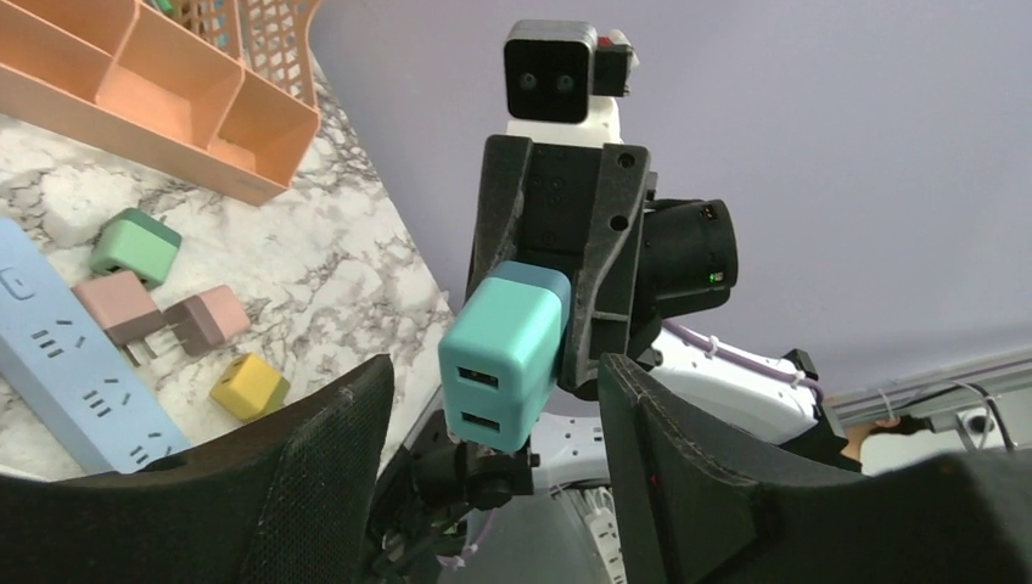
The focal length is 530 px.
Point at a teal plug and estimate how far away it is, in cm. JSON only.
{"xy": [499, 346], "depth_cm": 14.1}
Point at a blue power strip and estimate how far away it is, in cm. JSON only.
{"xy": [66, 370], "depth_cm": 29.7}
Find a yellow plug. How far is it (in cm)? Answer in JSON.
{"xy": [248, 392], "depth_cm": 40.3}
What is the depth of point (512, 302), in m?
0.155
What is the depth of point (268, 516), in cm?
7.2
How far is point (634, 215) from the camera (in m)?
0.221
